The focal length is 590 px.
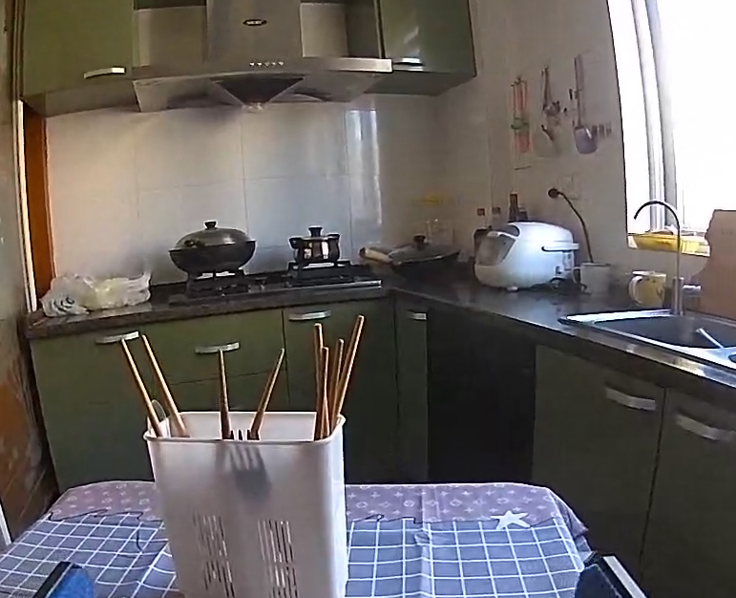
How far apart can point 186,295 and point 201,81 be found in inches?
30.64

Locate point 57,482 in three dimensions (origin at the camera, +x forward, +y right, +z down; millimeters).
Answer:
(1773, -1083, 607)

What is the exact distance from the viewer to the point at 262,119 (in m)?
2.39

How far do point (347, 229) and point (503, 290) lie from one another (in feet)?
3.07

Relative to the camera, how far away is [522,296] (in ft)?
5.41

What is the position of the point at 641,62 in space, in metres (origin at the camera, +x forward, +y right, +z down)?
(1.594, 0.846, -0.768)

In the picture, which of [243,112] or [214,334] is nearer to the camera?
[214,334]

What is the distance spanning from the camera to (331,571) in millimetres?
388

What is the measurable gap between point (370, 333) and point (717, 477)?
1.41 meters

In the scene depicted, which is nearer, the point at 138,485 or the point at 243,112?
the point at 138,485

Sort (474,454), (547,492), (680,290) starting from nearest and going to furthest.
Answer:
1. (547,492)
2. (680,290)
3. (474,454)

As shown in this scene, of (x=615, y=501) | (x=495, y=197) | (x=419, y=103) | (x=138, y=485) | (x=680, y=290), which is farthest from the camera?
(x=419, y=103)

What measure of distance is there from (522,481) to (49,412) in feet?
4.92

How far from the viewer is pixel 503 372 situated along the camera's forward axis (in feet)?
4.49

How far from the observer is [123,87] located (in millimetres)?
1921

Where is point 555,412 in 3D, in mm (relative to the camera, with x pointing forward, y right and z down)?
(1166, 391, 224)

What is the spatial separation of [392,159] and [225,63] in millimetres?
918

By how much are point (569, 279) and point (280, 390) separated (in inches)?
40.47

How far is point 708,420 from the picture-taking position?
2.465 ft

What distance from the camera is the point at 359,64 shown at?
2.00 m

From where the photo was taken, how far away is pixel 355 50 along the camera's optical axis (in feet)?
7.67

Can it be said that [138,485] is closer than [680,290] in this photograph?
Yes

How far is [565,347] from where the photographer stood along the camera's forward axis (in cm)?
111.3
